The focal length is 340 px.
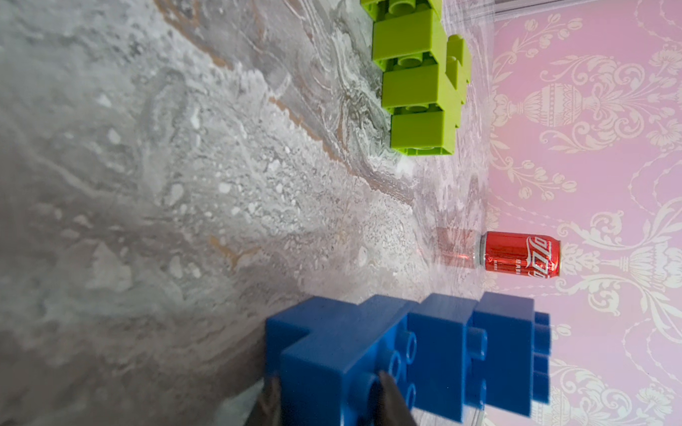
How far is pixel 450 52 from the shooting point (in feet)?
0.762

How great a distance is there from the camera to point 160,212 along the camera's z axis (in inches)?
3.12

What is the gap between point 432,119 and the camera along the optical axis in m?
0.193

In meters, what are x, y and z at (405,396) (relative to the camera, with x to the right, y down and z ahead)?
(0.020, 0.054, 0.110)

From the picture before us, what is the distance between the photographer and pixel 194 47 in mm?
85

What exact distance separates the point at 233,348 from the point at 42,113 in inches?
2.88

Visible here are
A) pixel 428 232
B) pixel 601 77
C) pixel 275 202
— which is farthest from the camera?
pixel 601 77

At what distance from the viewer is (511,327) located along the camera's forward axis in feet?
0.401

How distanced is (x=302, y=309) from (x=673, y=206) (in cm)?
76.2

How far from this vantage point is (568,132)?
67.1 cm

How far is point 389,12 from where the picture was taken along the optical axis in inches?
6.74

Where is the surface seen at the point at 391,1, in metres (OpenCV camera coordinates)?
(0.025, -0.098, 0.165)

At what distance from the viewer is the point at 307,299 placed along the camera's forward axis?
5.33 inches

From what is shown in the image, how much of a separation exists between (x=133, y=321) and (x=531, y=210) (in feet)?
2.509

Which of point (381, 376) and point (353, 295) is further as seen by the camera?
point (353, 295)

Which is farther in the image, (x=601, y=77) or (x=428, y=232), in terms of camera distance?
(x=601, y=77)

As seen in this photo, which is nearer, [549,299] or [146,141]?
[146,141]

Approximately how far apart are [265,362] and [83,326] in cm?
6.1

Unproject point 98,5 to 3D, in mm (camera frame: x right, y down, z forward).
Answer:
(-49, -39, 64)

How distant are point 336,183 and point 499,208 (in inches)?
26.35

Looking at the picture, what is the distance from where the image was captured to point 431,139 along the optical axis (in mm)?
194

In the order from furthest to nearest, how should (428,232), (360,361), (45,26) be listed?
(428,232) > (360,361) > (45,26)

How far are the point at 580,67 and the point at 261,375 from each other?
79.7 centimetres
